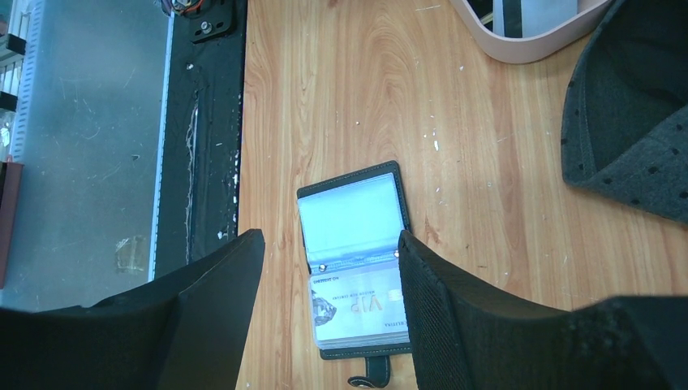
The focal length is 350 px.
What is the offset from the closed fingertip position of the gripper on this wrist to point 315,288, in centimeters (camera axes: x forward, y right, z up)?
(15.8, -1.7, -6.5)

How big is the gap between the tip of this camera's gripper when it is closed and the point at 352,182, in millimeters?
174

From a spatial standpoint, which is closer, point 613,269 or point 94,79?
point 613,269

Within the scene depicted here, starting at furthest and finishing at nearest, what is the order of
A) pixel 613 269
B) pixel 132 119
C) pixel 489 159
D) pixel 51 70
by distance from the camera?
1. pixel 51 70
2. pixel 132 119
3. pixel 489 159
4. pixel 613 269

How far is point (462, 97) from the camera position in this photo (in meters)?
0.29

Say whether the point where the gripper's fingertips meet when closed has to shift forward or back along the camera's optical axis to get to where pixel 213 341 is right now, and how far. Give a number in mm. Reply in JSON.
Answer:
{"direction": "back", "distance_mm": 56}

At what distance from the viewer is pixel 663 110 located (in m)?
0.23

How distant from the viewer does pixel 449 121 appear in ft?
0.97

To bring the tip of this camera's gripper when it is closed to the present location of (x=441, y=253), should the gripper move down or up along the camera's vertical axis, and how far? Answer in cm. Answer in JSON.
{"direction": "down", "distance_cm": 3.0}

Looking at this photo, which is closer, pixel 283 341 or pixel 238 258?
pixel 238 258

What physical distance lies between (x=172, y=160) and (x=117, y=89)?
174 mm

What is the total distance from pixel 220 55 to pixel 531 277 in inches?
15.89

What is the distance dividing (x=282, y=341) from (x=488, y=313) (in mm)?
305

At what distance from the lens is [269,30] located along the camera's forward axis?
0.40m

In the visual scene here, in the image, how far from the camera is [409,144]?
308 mm

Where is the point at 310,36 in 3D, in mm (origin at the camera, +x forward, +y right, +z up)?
(372, -33, 167)

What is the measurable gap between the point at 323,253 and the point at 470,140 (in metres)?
0.16

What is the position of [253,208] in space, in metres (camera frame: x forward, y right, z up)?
(0.368, -0.092, -0.016)

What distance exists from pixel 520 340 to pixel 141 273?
465 millimetres

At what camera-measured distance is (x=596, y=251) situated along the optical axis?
240 mm

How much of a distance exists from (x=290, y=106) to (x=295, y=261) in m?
0.16

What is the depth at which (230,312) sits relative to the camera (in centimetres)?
10.5

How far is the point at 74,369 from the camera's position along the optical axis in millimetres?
50

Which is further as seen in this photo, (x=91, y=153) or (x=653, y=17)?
(x=91, y=153)

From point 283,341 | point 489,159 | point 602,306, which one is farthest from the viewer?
point 283,341

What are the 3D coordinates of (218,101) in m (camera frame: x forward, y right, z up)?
(0.413, -0.145, 0.108)

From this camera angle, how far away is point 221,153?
0.40m
